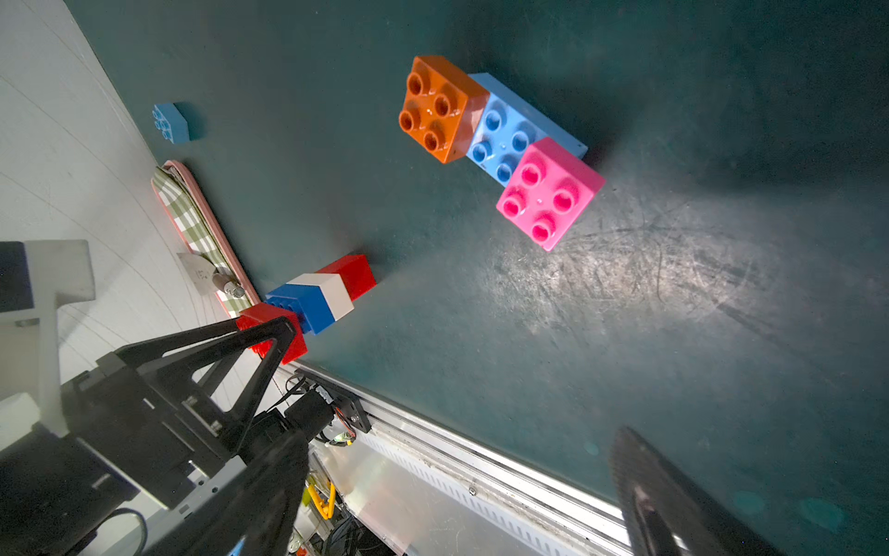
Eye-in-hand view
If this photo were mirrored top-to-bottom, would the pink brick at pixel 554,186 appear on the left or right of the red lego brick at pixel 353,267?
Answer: Right
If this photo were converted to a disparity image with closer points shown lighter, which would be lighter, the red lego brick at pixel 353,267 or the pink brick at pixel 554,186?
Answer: The pink brick
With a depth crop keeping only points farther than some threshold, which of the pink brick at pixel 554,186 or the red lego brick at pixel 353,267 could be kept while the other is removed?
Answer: The red lego brick
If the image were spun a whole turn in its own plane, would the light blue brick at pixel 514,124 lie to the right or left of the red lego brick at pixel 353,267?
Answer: Right
